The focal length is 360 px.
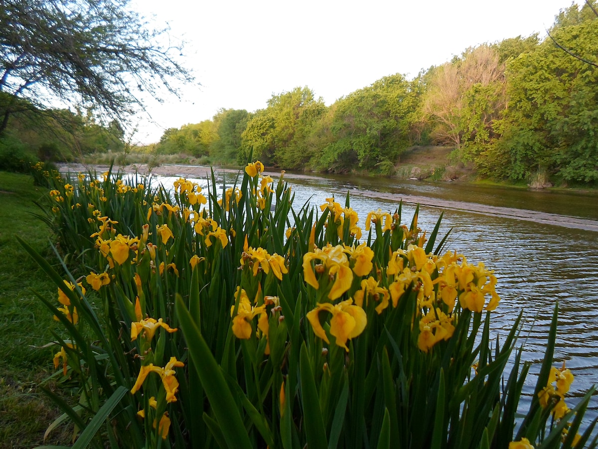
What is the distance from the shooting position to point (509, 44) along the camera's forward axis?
29453 millimetres

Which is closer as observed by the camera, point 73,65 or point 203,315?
point 203,315

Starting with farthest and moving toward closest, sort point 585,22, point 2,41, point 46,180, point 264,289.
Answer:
point 585,22 > point 46,180 > point 2,41 > point 264,289

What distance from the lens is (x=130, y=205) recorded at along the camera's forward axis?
106 inches

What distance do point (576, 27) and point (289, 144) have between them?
2811 cm

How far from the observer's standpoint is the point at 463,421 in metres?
0.66

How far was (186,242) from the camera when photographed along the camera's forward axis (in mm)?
1659

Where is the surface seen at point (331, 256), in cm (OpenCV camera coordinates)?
(5, 5, 57)

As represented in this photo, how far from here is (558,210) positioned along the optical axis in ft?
34.0

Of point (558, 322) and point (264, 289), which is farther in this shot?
point (558, 322)

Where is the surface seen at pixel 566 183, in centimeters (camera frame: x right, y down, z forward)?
(1367, -207, 1859)

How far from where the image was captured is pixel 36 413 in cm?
148

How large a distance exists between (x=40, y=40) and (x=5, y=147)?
398 inches

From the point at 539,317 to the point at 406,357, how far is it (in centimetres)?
291

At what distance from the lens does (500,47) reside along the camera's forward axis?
95.7 ft

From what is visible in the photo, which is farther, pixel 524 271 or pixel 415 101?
pixel 415 101

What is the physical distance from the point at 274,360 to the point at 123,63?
807cm

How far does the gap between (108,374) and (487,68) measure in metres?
28.6

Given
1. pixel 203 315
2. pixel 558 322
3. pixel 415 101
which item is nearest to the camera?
pixel 203 315

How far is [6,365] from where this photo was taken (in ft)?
5.86

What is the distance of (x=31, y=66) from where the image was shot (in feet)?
22.3

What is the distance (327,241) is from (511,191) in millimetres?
18298

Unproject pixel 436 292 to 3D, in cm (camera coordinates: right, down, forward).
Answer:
(32, 16, 84)
